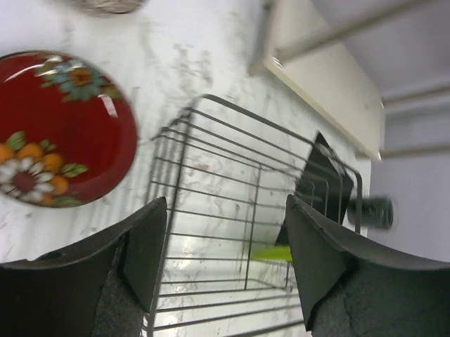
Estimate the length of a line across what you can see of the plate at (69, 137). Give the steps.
Actual size ≈ 15.8 cm
Opposite edges: (68, 55), (68, 206)
Size in the image = 206 − 55 = 151 px
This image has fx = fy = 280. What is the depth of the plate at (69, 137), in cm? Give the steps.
Depth = focal length × actual size ÷ size in the image = 280 × 15.8 ÷ 151 = 29.3 cm
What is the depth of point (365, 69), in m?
0.714
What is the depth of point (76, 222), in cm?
30.0
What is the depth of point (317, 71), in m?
0.544
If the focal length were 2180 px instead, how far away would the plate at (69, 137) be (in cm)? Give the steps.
Depth = focal length × actual size ÷ size in the image = 2180 × 15.8 ÷ 151 = 228.1 cm
